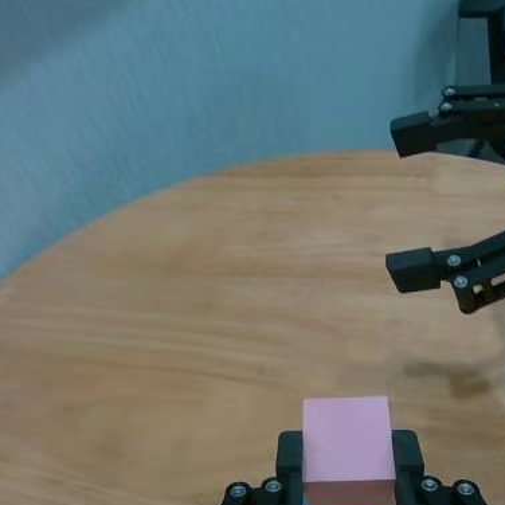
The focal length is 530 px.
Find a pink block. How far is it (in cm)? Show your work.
Position in the image: (349, 466)
Endpoints: (304, 455), (393, 452)
Apparent size = √((393 - 304)² + (455 - 452)²) = 89 px
Physical size ≈ 2.9 cm
Depth = focal length × physical size / apparent size = 530 × 2.9 / 89 = 17.3 cm
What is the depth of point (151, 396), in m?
0.325
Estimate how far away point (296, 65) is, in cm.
70.4
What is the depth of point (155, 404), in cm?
32.1
